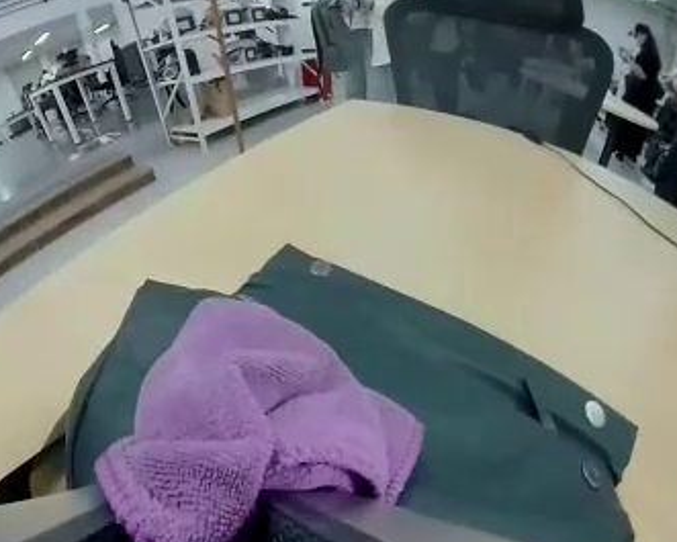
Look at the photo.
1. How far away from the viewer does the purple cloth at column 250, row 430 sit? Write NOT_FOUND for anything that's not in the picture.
2.9 inches
